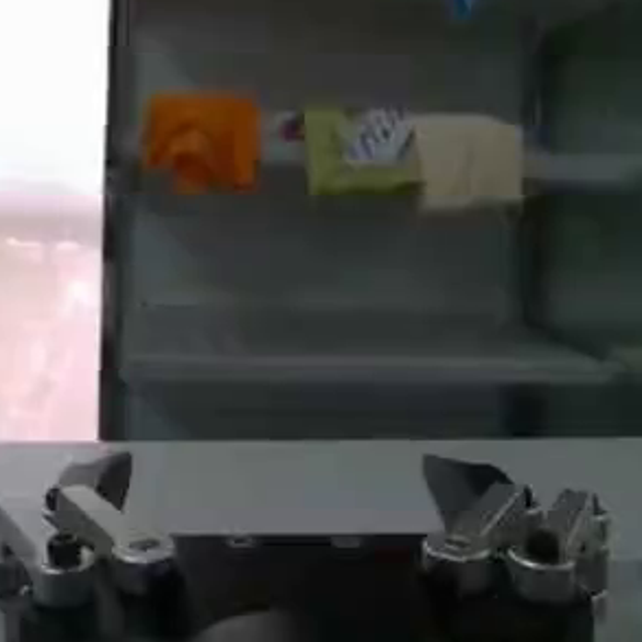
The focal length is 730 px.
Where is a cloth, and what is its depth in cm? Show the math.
Location: (202, 128)
Endpoints: (145, 143), (259, 143)
Apparent size = 259 - 145 = 114 px
Actual size ≈ 18.0 cm
Depth = focal length * actual size / apparent size = 730 * 18.0 / 114 = 115.3 cm
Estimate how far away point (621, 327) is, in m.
1.329
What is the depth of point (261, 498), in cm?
55.4
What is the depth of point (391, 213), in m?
1.597
